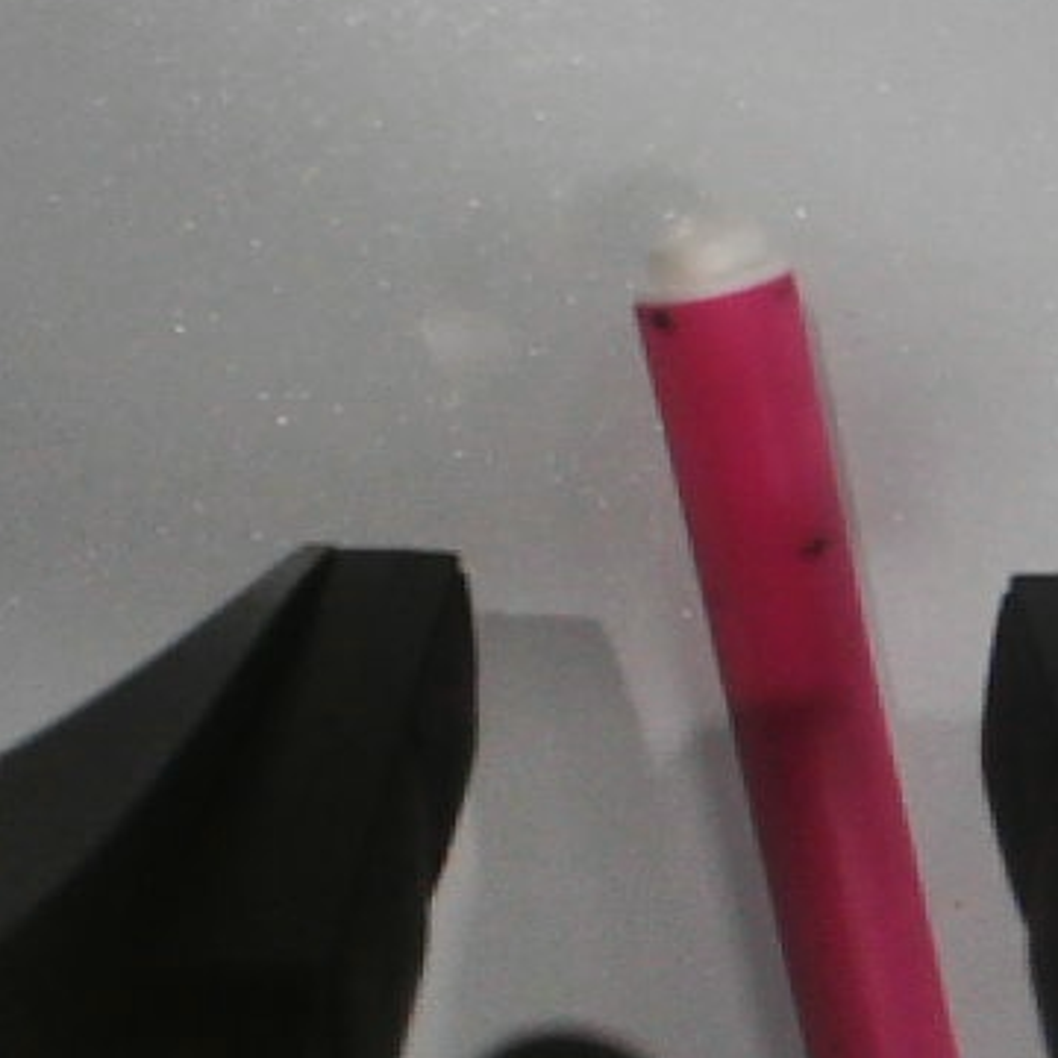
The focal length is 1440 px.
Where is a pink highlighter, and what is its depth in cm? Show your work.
Position in the image: (721, 307)
Edge pixels: (725, 685), (871, 653)
Span in the image = sqrt((871 - 725)^2 + (685 - 653)^2) = 149 px
Actual span: about 1.4 cm
Distance = focal length * actual span / span in the image = 1440 * 1.4 / 149 = 13.5 cm
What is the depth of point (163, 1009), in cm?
7.4
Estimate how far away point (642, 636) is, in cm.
14.8
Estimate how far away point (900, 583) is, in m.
0.148
